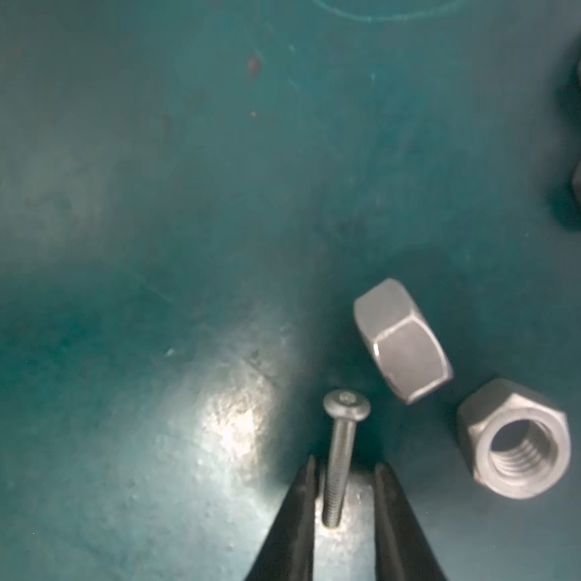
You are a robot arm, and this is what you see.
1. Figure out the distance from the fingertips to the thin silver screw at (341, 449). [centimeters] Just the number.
1.3
